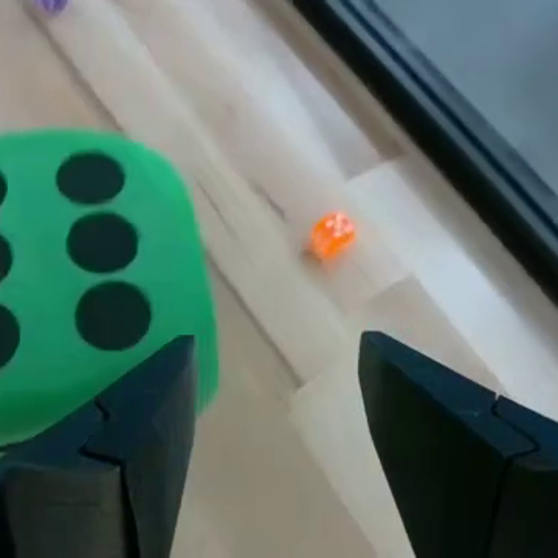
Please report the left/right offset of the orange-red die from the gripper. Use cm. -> Right 3.0 cm.
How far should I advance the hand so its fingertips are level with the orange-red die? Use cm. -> Around 11.4 cm.
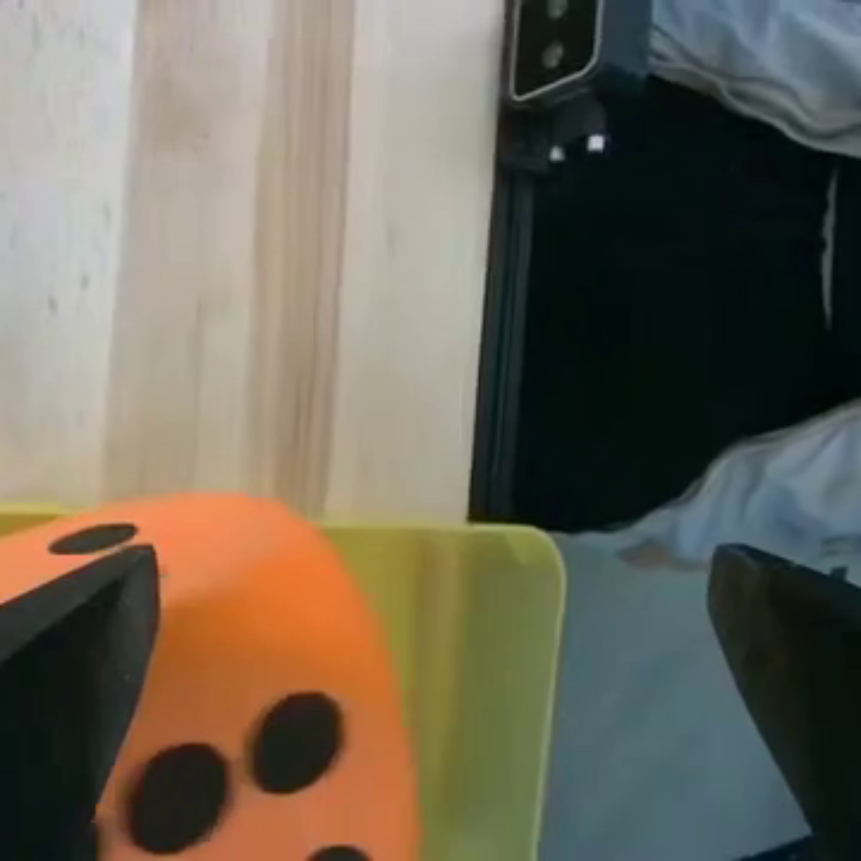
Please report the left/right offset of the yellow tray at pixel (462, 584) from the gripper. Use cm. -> Right 2.3 cm.
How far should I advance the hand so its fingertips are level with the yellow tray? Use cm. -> Around 15.4 cm.
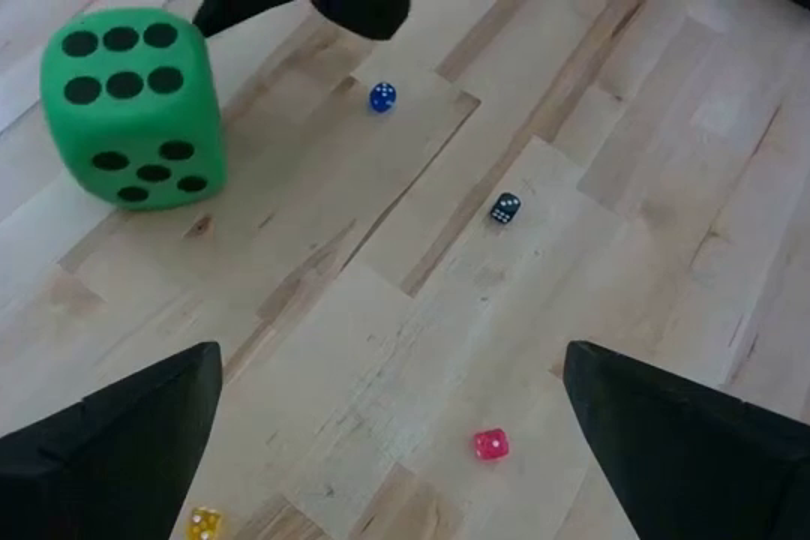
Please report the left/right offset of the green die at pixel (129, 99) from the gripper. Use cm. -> Left 11.1 cm.
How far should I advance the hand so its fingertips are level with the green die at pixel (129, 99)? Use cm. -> Around 13.5 cm.
